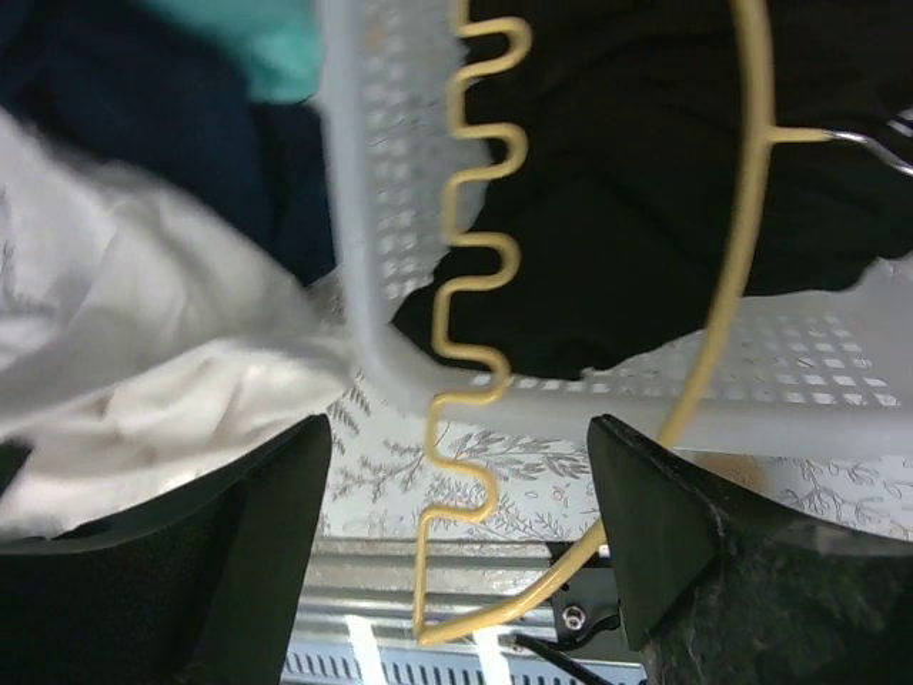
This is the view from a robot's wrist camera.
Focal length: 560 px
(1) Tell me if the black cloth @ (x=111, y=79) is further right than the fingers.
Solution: no
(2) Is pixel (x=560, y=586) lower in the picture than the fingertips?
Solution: Yes.
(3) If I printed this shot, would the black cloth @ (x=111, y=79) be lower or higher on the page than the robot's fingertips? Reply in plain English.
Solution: In the shot, the black cloth @ (x=111, y=79) appears higher than the robot's fingertips.
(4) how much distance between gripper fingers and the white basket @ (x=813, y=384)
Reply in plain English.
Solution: Around 154 millimetres, I'd say.
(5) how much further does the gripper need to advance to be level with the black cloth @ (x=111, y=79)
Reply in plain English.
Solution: Around 220 millimetres to go.
